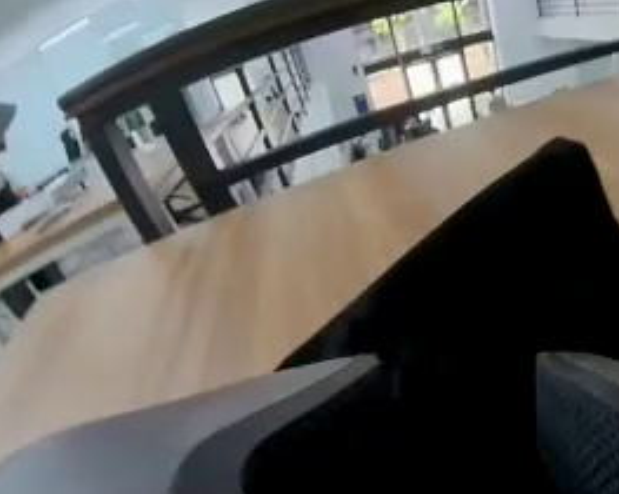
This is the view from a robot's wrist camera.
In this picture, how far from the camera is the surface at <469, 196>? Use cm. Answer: 31.9 centimeters or so.
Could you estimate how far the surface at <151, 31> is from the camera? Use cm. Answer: The depth is 429.4 centimeters.
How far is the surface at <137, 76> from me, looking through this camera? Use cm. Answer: That's 53.4 centimeters.
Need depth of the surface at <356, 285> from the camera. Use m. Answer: Depth: 0.292 meters.
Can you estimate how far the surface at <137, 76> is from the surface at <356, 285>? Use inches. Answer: It's about 19.1 inches.
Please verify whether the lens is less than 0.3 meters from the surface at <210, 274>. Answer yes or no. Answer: No.
